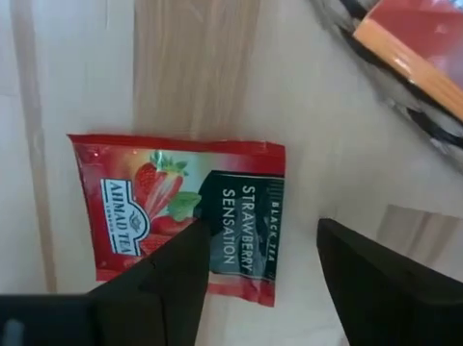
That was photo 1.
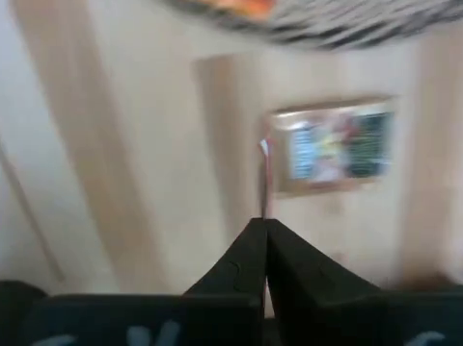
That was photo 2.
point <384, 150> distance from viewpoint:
20 centimetres.
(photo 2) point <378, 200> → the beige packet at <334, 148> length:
5 centimetres.
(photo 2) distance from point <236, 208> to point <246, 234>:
12 centimetres.
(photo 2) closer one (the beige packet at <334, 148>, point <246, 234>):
Point <246, 234>.
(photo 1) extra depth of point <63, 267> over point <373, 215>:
3 centimetres.
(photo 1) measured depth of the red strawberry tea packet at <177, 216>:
10 centimetres.
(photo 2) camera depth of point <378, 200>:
21 centimetres.
